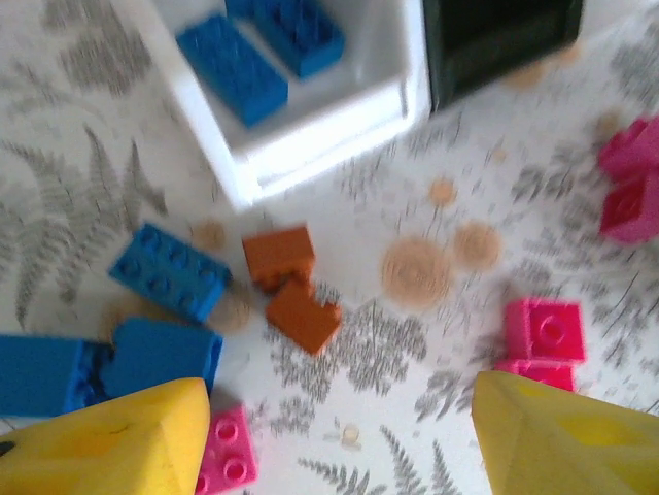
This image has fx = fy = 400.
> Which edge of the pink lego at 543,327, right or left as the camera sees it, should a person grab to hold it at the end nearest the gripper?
left
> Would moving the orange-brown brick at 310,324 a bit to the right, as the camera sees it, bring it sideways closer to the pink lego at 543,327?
yes
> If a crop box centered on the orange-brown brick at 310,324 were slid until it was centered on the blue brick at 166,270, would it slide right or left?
left
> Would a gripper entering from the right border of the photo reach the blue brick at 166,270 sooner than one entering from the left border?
no
